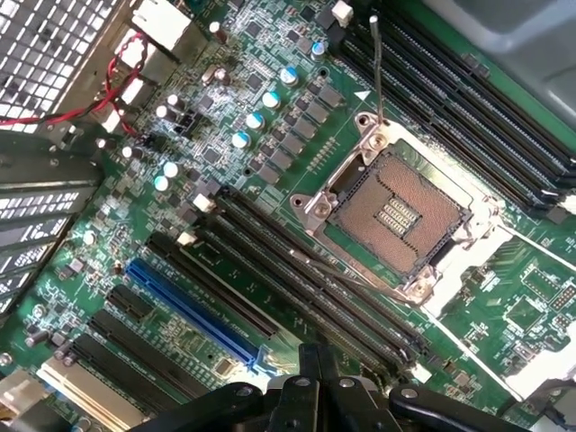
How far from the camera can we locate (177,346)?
0.709 ft

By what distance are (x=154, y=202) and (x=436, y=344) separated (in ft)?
0.60

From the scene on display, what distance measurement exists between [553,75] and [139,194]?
220mm

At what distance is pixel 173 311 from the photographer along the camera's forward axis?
0.700 ft

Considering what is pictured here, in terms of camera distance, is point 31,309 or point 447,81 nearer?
point 447,81

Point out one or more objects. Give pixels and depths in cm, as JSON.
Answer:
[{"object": "open CPU socket", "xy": [395, 211], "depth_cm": 19.5}]

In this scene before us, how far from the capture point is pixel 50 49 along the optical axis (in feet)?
0.46

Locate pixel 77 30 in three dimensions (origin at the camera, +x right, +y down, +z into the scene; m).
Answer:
(-0.087, -0.079, 0.146)

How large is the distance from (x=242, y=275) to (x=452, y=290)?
112mm

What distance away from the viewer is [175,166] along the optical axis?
0.19 meters

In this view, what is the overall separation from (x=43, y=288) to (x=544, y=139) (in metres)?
0.30

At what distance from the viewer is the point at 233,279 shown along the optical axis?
0.597 ft

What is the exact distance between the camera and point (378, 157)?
0.19 m

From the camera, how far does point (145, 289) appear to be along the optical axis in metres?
0.21

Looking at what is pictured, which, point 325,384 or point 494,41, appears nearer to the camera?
point 325,384

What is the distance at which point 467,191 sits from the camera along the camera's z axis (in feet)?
0.63

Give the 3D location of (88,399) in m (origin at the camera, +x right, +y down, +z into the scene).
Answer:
(-0.117, 0.106, 0.207)

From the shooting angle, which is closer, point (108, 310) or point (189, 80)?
point (189, 80)
